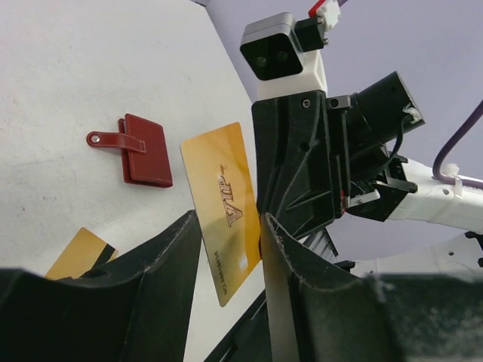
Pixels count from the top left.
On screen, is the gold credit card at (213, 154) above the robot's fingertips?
Yes.
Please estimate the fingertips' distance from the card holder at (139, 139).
328 mm from the fingertips.
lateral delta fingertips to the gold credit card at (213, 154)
Just about 8 mm to the left.
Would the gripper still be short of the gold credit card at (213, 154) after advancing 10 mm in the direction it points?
yes
